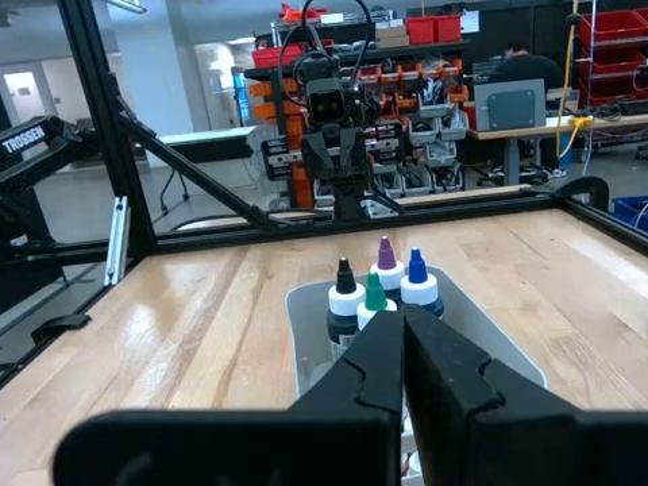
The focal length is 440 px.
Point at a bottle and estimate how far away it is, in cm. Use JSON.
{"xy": [420, 282], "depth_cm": 32.3}
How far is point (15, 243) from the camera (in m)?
0.748
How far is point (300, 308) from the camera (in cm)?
36.8
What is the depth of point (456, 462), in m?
0.064
